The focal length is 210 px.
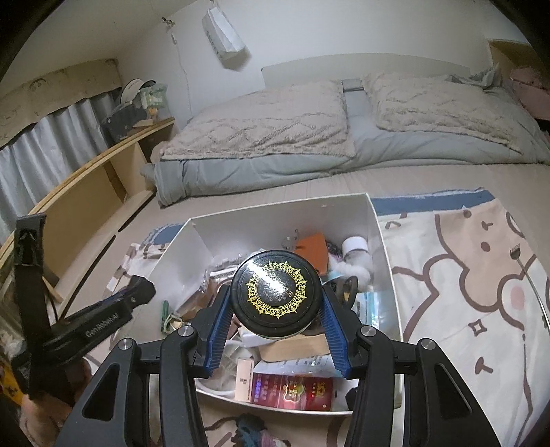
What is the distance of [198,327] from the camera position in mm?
78

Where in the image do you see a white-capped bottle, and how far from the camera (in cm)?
(356,251), 28.8 cm

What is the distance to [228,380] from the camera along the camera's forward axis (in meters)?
0.21

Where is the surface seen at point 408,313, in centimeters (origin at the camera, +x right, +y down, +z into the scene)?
(17.0, 10.0, 22.4)

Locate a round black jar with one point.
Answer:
(276, 296)

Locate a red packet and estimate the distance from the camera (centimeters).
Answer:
[292,394], 17.6 centimeters

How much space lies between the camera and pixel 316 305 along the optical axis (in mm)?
98

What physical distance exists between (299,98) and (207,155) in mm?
399

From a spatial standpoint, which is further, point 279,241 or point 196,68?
point 196,68

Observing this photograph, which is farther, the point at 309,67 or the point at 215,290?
the point at 309,67

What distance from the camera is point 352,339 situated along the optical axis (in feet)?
0.23

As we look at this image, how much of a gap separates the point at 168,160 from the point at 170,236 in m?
0.33

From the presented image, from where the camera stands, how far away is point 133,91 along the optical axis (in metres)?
0.67

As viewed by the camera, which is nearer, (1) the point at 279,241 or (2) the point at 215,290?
(2) the point at 215,290

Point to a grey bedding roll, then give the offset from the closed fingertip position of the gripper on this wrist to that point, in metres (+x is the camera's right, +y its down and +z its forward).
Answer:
[246,171], offset (-0.096, -0.242, 0.514)

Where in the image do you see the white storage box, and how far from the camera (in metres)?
(382, 248), 0.196 metres

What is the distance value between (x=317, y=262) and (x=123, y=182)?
109.4cm

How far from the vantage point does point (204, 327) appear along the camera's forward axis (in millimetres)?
77

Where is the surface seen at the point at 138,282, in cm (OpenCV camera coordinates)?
(-14.1, 4.7, 18.0)

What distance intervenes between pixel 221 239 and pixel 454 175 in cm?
64.9

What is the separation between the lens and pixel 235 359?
21.8 cm

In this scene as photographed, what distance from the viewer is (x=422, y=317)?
0.696ft
